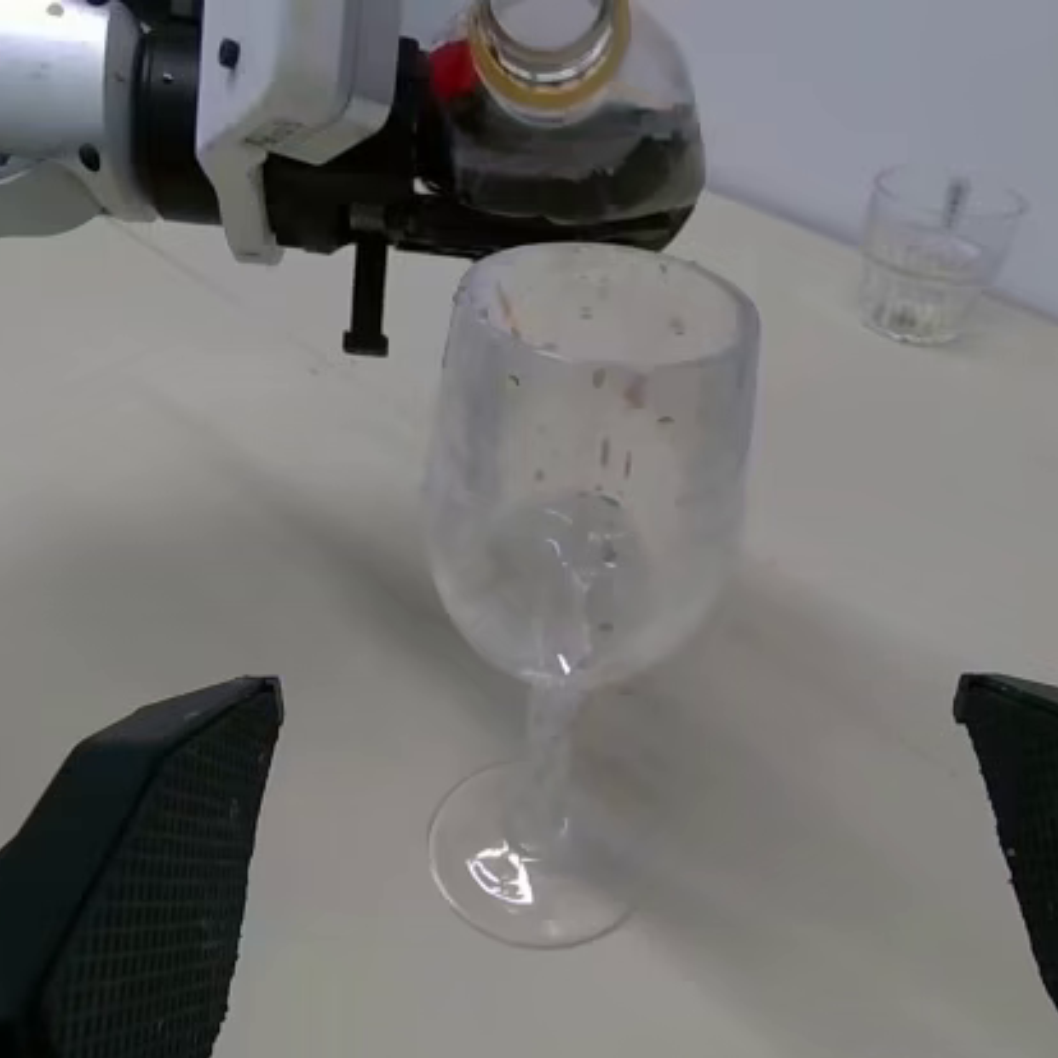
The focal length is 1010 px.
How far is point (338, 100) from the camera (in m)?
0.20
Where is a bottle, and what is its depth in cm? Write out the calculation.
Location: (563, 100)
Edge pixels: (435, 112), (696, 112)
Apparent size = 696 - 435 = 261 px
Actual size ≈ 6.0 cm
Distance from the camera = focal length · actual size / apparent size = 1010 · 6.0 / 261 = 23.2 cm
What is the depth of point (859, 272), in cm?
60.9
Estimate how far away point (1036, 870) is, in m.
0.09
